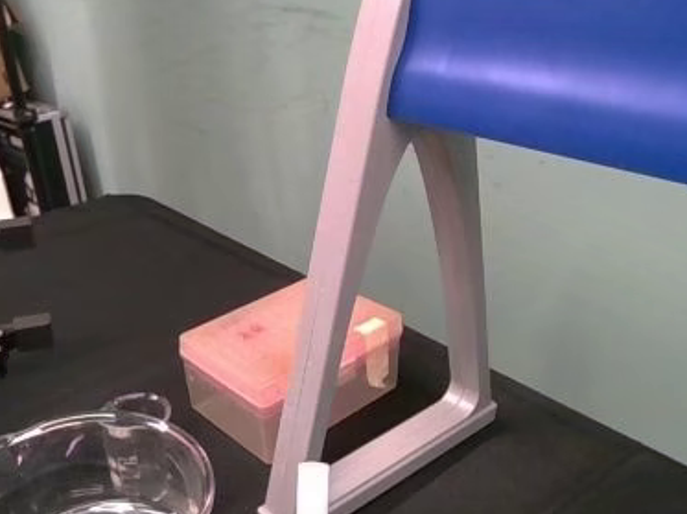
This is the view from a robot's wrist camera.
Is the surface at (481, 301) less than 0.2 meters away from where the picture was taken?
no
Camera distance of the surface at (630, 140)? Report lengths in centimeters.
23.4
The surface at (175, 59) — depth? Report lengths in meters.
1.200
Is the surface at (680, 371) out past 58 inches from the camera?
no
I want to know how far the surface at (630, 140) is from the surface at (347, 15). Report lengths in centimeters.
69.0
